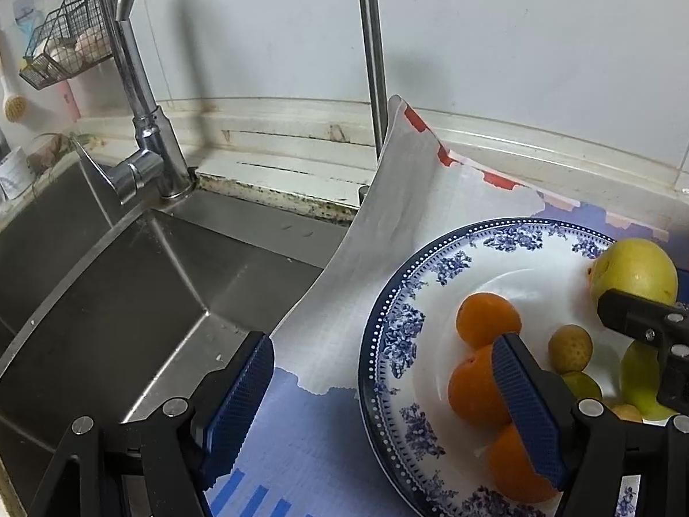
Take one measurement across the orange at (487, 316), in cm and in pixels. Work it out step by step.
Real span ≈ 3.3 cm
Edge pixels: (456, 330), (513, 305)
Span in pixels = √((513 - 456)² + (330 - 305)²) = 62 px
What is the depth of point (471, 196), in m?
0.253
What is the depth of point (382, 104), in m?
0.191
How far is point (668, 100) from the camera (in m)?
0.178
